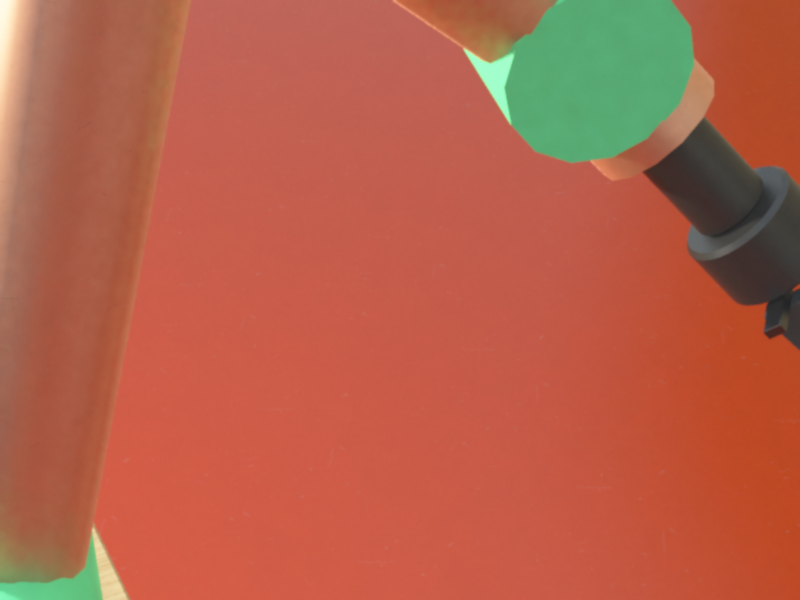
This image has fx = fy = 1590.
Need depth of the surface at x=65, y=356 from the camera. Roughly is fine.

Approx. 65 centimetres.

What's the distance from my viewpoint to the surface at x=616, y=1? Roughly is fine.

Approx. 69 centimetres.

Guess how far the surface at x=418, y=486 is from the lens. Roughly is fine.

Approx. 211 centimetres.

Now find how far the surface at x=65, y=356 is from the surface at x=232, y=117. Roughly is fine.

Approx. 225 centimetres.

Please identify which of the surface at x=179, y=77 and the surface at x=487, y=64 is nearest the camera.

The surface at x=487, y=64.

